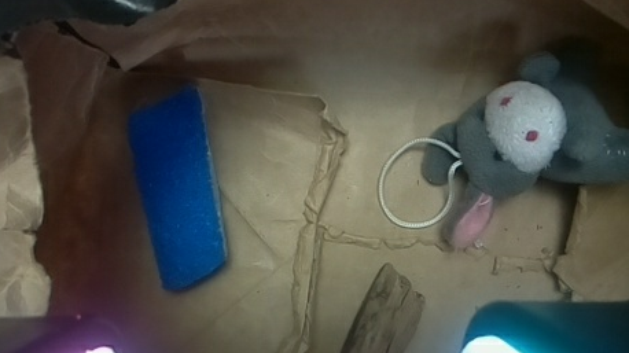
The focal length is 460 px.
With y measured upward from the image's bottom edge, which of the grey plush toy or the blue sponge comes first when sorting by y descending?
The grey plush toy
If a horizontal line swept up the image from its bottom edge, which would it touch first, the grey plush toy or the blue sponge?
The blue sponge
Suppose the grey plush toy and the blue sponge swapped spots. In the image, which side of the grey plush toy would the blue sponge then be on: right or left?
Right
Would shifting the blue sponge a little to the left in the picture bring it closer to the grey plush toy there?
No
